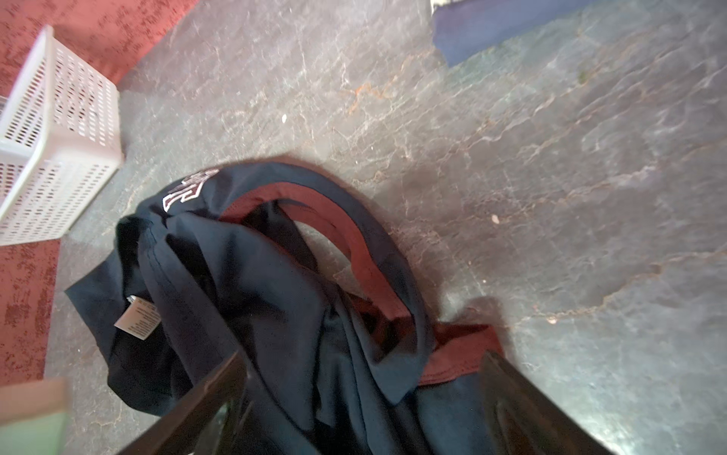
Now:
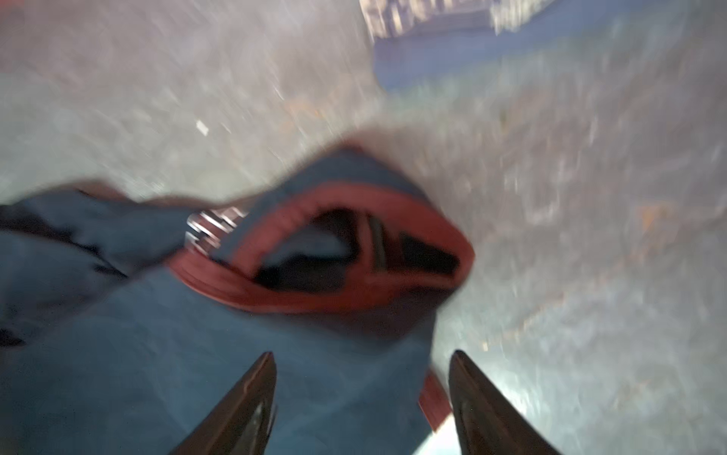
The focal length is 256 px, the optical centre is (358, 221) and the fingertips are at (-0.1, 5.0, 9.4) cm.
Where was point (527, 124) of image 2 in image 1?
[613, 77]
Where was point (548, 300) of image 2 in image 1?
[638, 273]
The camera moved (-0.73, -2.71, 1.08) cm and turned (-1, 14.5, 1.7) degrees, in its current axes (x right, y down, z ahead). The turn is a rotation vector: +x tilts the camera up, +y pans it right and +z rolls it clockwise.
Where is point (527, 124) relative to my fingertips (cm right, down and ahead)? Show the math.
In image 1: (613, 77)
Lens distortion: small
Without the rotation = (613, 77) rotated by (1, -14.5, -1.7) degrees = (506, 92)
Disparity in y = 92 − 124 = -32 px
Pixels from centre = 92 − 221 = -129 px
Depth = (focal length × move down − pixels from centre × move ahead) / disparity = (256 × (-2.71) − (-129) × 1.08) / (-32) = (-693.76 − (-139.32)) / (-32) = -554.44 / (-32) = 17.3 cm
Right of the camera ≈ 11.4 cm
Down from the camera ≈ -6.2 cm
Offset = (right, down, depth) − fingertips = (11.4, -6.2, 17.3) − (-0.1, 5.0, 9.4) = (11.5, -11.2, 7.9) cm
Is that point where the fingertips would close? no
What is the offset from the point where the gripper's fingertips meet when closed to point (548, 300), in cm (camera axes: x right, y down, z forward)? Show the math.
In image 1: (638, 273)
Lens distortion: small
Without the rotation = (638, 273) rotated by (1, -14.5, -1.7) degrees = (525, 253)
Disparity in y = 253 − 300 = -47 px
Pixels from centre = 253 − 221 = 32 px
Depth = (focal length × move down − pixels from centre × move ahead) / disparity = (256 × (-2.71) − 32 × 1.08) / (-47) = (-693.76 − 34.56) / (-47) = -728.32 / (-47) = 15.5 cm
Right of the camera ≈ 11.5 cm
Down from the camera ≈ 4.5 cm
Offset = (right, down, depth) − fingertips = (11.5, 4.5, 15.5) − (-0.1, 5.0, 9.4) = (11.6, -0.5, 6.1) cm
Is that point where the fingertips would close? no
